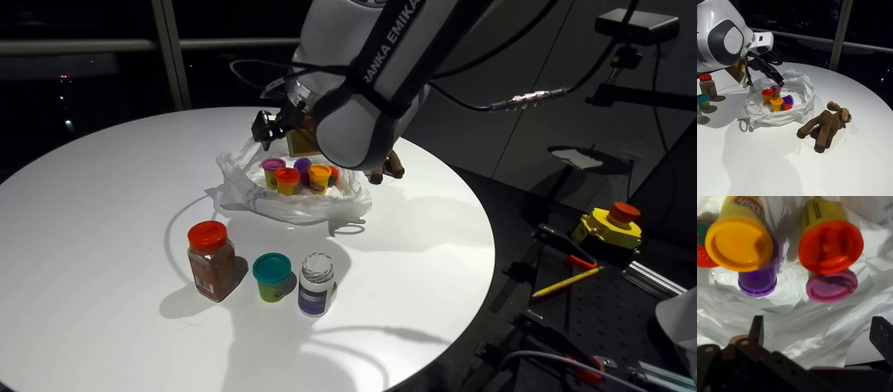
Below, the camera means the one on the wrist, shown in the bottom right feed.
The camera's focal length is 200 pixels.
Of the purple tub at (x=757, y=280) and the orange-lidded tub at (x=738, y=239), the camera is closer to the orange-lidded tub.
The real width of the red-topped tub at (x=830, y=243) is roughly 45 millimeters.
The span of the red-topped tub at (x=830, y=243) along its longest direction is 66 millimeters.
